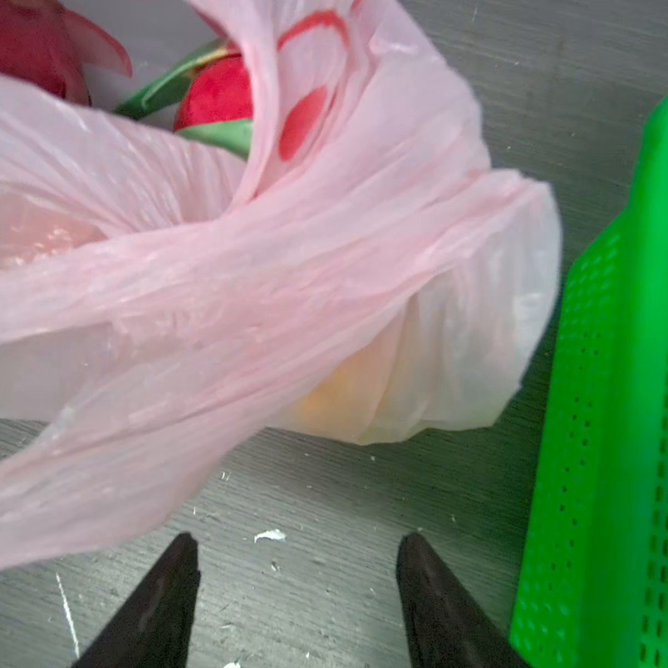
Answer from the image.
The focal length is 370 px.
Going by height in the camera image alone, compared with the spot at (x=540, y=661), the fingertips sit higher.
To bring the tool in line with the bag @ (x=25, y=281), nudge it left.
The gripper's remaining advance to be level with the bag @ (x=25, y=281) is 0.024m.
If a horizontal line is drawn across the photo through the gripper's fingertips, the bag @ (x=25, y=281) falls above it.
